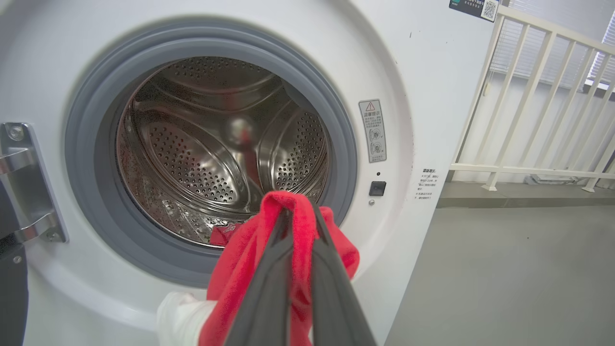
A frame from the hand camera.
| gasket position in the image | <86, 192> |
